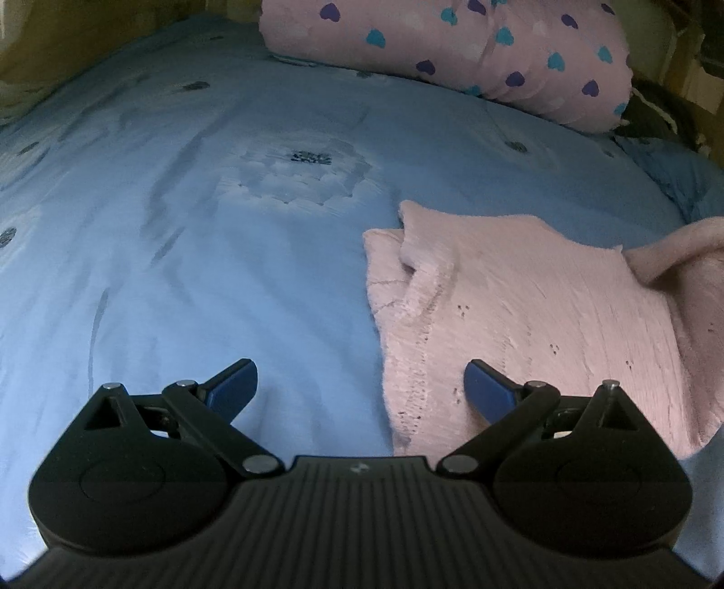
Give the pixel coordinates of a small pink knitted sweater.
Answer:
(521, 313)

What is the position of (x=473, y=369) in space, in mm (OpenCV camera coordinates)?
(46, 35, 137)

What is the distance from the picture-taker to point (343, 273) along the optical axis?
0.790 feet

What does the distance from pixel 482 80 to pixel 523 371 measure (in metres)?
0.646

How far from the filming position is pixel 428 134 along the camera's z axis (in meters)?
0.453

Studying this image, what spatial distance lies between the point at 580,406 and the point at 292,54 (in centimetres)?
79.2

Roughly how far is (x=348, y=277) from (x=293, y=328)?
56 mm

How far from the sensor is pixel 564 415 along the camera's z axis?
0.278 feet

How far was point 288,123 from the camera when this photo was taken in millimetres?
419

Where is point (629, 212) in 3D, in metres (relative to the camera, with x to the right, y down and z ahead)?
(0.444, -0.125, 0.435)

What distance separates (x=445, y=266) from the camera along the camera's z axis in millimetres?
186

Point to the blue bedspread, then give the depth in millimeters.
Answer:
[204, 236], 248 millimeters

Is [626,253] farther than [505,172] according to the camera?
No

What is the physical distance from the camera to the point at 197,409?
79 mm

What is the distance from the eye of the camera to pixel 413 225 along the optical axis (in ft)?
0.842

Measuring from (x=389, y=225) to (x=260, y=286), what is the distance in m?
0.121

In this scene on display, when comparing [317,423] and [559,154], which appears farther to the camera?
[559,154]

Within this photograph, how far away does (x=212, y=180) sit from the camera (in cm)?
29.9
